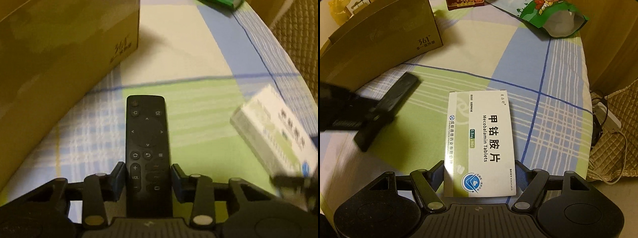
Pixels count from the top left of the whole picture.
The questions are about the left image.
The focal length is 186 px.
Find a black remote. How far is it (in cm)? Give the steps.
Pixel: (147, 148)
Endpoints: (125, 156), (169, 155)
Apparent span = √((169 - 125)² + (156 - 155)²) = 44 px
Physical span ≈ 3.7 cm
Distance from the camera = focal length · physical span / apparent span = 186 · 3.7 / 44 = 15.6 cm
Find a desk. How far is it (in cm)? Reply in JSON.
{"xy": [177, 45], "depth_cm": 23.6}
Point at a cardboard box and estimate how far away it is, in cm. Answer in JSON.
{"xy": [35, 63], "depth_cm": 10.8}
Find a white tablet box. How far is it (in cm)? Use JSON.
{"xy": [274, 135], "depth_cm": 16.0}
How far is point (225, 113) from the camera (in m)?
0.20
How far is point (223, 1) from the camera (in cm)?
25.5
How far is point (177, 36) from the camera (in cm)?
24.4
